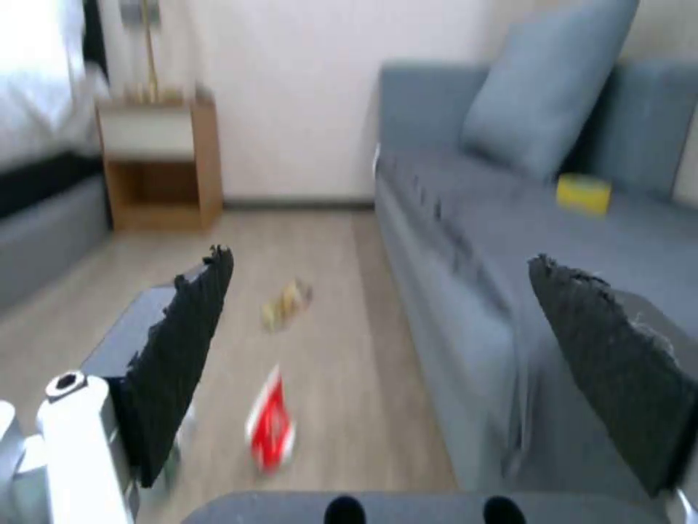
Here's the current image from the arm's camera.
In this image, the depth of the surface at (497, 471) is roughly 55.9 cm.
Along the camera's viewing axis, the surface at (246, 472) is 67.6 cm out.
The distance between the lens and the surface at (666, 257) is 64.9 cm.
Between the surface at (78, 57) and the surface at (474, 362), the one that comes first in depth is the surface at (474, 362).
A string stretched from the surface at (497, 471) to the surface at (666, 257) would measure 43.9 cm.
